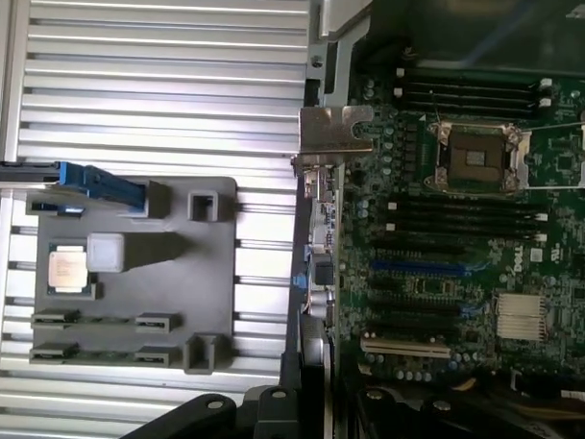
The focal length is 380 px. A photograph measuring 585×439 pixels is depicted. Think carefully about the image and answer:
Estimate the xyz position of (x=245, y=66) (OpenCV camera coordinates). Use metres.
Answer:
(-0.053, -0.173, 0.425)

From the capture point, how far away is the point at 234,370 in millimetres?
411

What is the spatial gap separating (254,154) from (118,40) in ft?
0.68

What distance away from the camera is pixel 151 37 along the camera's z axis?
1.405ft

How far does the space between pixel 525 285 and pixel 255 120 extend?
334mm

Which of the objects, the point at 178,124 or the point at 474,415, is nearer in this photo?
the point at 474,415

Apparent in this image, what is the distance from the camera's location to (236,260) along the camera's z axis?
0.42 m

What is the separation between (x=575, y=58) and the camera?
0.36 meters

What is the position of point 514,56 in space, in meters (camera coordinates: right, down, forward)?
(0.215, -0.158, 0.365)

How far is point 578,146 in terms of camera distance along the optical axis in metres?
0.39

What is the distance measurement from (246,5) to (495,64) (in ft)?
0.91

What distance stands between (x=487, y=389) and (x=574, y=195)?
0.22m

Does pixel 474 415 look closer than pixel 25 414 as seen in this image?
Yes

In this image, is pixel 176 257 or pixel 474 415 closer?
pixel 474 415

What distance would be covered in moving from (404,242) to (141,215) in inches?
10.58

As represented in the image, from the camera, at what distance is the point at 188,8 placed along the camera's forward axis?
16.83 inches

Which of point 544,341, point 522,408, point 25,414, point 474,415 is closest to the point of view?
point 474,415

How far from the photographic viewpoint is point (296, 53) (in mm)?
425

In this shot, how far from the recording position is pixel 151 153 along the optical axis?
42.4cm

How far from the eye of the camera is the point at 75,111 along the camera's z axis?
1.401ft

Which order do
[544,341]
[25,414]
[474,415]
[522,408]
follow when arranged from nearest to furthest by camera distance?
1. [474,415]
2. [522,408]
3. [544,341]
4. [25,414]

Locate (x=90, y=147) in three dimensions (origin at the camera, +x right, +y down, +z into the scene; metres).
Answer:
(-0.230, -0.082, 0.425)

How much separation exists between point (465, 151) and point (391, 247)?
0.412 ft
